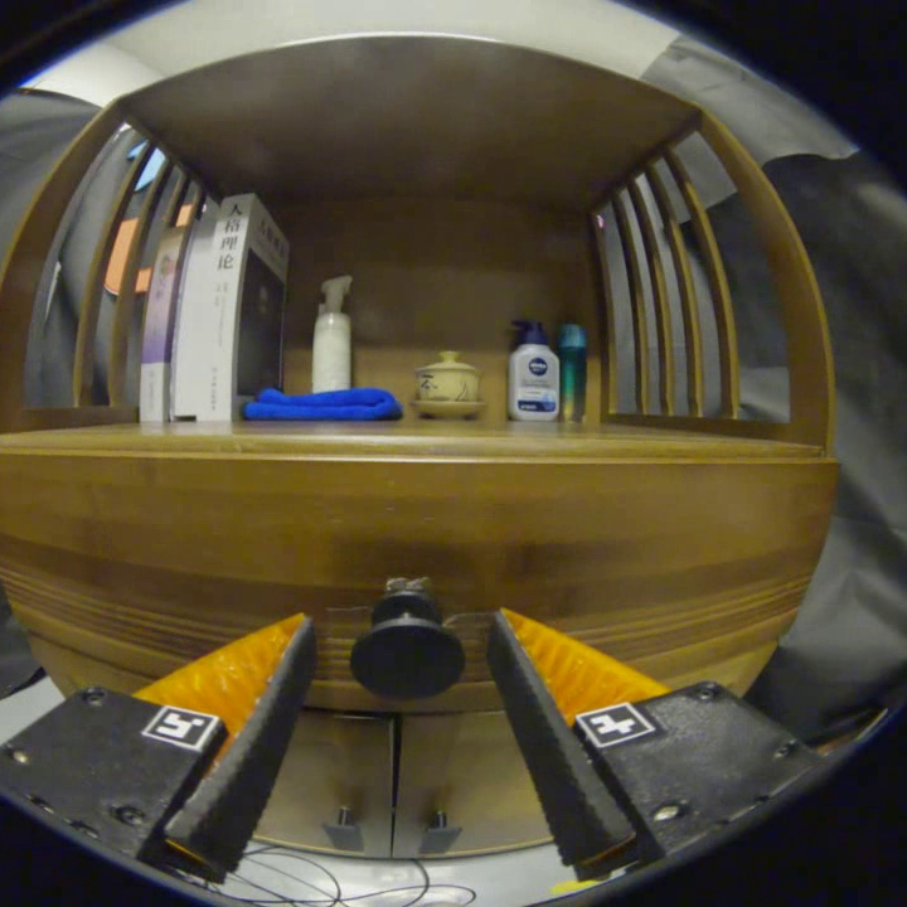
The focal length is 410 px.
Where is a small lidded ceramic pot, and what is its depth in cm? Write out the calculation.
Position in the image: (447, 382)
Endpoints: (416, 384), (481, 386)
Size in the image = √((481 - 416)² + (386 - 384)²) = 65 px
Real size ≈ 6.9 cm
Distance from the camera = focal length · real size / size in the image = 410 · 6.9 / 65 = 43.5 cm
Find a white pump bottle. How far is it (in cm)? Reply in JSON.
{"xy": [533, 374], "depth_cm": 45.2}
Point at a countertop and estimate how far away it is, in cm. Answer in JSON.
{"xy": [394, 439], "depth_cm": 15.7}
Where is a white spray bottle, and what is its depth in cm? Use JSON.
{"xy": [333, 338], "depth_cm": 44.0}
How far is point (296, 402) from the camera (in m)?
0.355
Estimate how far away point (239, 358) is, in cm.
34.3
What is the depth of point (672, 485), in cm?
14.6
